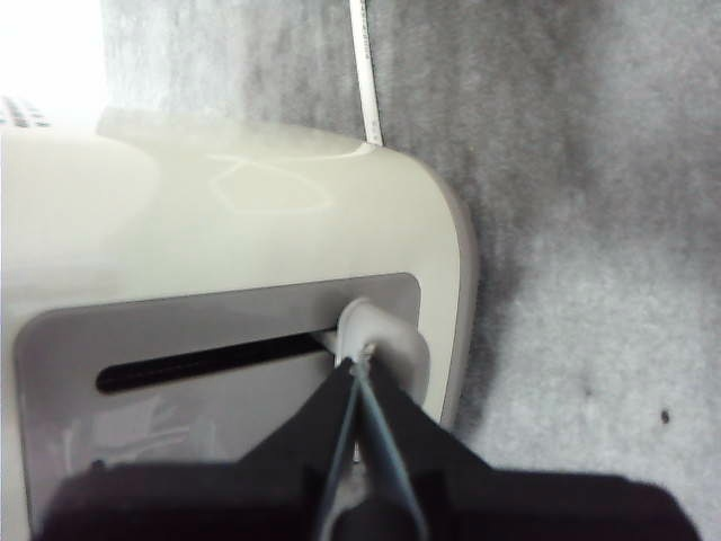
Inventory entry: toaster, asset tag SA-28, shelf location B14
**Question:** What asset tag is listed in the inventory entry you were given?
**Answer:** SA-28

**Question:** Relative to the camera, is the spot at x=76, y=287 nearer than the spot at x=380, y=170? Yes or no?
**Answer:** yes

**Question:** Depth of the spot at pixel x=383, y=339 from the viewer? Answer in a sentence.
**Answer:** Relative to the camera, the spot at pixel x=383, y=339 sits at a depth of 13.2 centimeters.

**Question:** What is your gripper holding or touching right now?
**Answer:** A light grey lever

**Question:** Please give distance of the spot at x=380, y=170 from the spot at pixel x=383, y=339. Answer in a sentence.
**Answer:** The actual distance between the spot at x=380, y=170 and the spot at pixel x=383, y=339 is close to 6.6 centimeters.

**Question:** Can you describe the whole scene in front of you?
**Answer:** A glossy cream-coloured appliance that looks like a toaster sits on a mottled grey surface, with a grey panel and a dark slot on its side. My dark gripper fingers are at the bottom of the view, up against the part at the end of the slot. A thin white cable runs across the surface behind the appliance.

**Question:** What's the depth to the spot at x=201, y=292? Answer in a sentence.
**Answer:** From the viewpoint of this photo, the spot at x=201, y=292 is 11.9 centimeters away.

